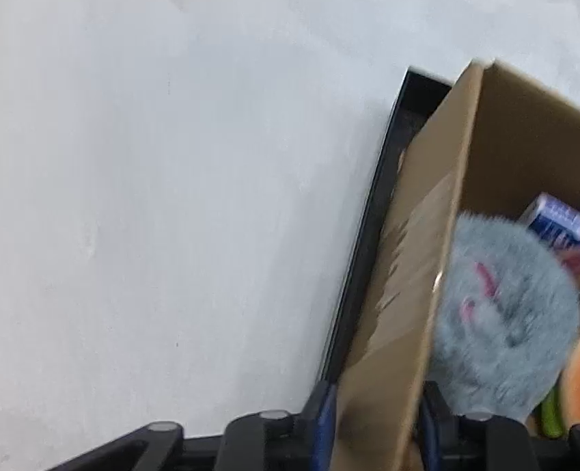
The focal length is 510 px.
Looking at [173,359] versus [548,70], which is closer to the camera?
[173,359]

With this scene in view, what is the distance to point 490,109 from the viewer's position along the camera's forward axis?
7.75 inches

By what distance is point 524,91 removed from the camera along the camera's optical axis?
18.6cm

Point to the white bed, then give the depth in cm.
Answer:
(78,157), 25.1 cm

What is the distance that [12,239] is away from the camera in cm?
22.0

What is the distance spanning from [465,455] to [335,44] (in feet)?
0.986

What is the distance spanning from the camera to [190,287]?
0.223m

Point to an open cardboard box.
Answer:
(529, 136)

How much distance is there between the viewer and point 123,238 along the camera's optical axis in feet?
0.757

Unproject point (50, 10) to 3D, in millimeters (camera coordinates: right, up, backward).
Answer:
(-177, 160, -311)

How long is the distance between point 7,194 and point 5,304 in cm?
6.1

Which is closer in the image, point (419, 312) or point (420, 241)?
point (419, 312)

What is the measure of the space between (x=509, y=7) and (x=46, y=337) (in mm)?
450

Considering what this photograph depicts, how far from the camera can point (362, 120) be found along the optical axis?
0.974ft

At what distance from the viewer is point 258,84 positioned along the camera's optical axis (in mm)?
299

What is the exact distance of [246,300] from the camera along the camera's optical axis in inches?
8.85

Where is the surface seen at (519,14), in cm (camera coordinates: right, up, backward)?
(20.4, 21.2, -40.8)

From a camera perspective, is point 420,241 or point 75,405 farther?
point 75,405

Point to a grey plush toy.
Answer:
(505, 314)

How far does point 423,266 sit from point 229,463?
8.2 centimetres
